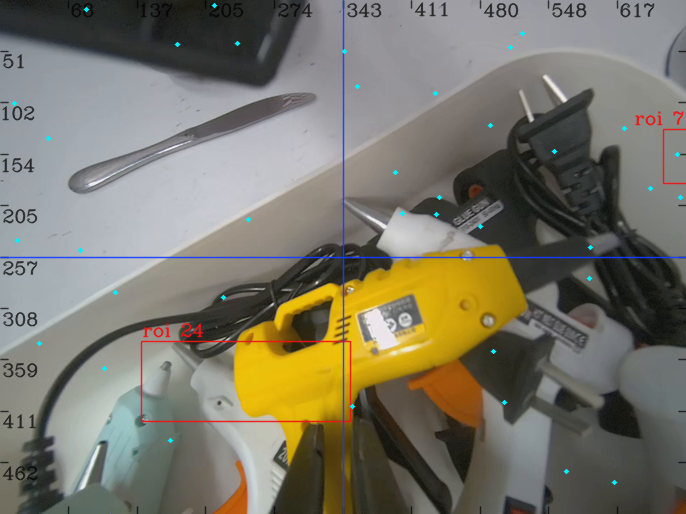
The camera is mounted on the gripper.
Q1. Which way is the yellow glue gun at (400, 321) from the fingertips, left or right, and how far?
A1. Right: 23 millimeters

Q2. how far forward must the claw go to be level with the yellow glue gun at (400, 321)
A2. 10 millimeters

